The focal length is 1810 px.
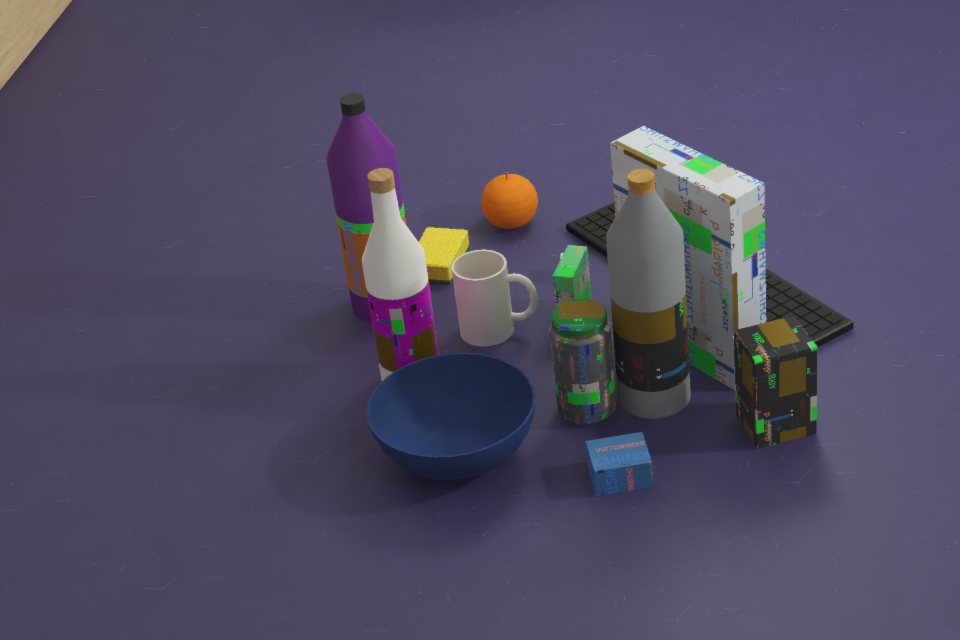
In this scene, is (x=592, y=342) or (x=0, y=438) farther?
(x=0, y=438)

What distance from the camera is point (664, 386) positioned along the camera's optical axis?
2137 millimetres

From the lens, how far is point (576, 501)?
2.054m

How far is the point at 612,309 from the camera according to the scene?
2114 millimetres

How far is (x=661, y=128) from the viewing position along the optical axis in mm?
2735

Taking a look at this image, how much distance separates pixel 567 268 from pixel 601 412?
0.222 meters

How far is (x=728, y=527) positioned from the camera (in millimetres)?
1992

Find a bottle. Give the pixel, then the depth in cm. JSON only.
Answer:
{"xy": [648, 303], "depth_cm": 206.7}

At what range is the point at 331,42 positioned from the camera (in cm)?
309.5

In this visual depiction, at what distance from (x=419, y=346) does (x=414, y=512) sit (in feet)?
0.763

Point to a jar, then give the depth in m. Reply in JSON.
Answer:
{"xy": [582, 361], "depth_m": 2.105}

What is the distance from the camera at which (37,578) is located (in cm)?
204.1

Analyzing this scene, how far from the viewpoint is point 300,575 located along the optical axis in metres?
2.000

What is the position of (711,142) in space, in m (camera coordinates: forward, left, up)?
(2.685, -0.344, 0.264)

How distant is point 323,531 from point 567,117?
3.192ft

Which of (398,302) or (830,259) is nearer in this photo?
(398,302)

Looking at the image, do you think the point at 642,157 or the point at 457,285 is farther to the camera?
the point at 457,285

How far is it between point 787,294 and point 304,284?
2.155 feet

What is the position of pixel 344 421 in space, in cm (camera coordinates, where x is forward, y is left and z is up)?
(222.0, 16.6, -12.5)
